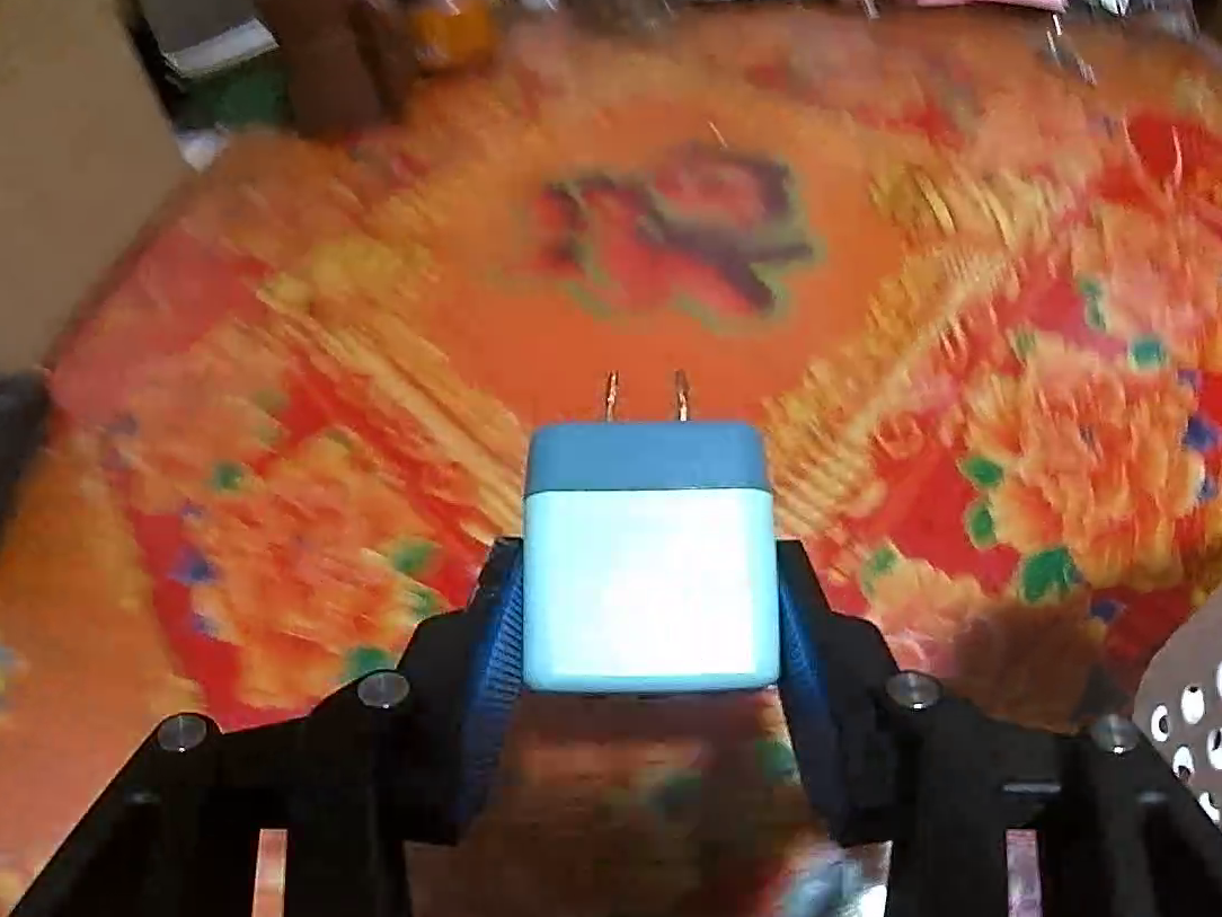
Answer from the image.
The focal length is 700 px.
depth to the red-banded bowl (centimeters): not in frame
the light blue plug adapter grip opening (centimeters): 3.9
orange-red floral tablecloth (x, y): [441, 300]
